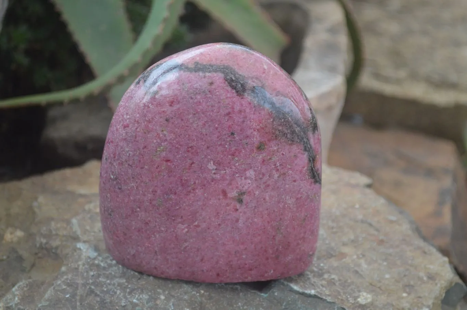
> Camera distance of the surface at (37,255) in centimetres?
39.9
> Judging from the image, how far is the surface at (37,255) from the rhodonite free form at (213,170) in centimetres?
10.8
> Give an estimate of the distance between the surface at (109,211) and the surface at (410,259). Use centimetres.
15.0
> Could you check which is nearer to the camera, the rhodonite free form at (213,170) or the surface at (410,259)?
rhodonite free form at (213,170)
